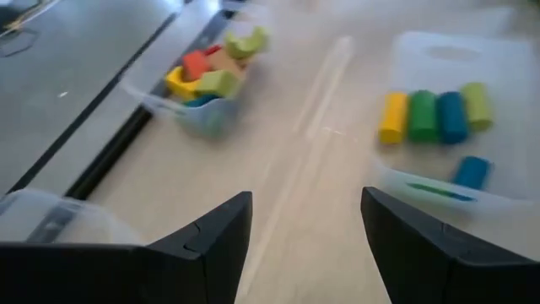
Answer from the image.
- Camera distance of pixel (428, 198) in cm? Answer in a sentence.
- From where the picture was taken, pixel (428, 198) is about 27.4 cm away.
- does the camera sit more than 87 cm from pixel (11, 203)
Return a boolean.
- false
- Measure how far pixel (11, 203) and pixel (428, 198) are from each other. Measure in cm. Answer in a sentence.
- The 3D distance between pixel (11, 203) and pixel (428, 198) comes to 50.6 cm.
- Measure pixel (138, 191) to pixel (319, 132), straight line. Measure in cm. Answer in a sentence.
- Between pixel (138, 191) and pixel (319, 132), the distance is 24.9 cm.
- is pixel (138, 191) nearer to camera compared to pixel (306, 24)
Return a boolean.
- true
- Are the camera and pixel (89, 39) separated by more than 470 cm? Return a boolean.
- false
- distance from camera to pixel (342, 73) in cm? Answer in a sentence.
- The depth of pixel (342, 73) is 41.0 cm.
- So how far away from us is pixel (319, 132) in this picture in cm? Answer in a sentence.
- Pixel (319, 132) lies at roughly 36.5 cm from the camera.
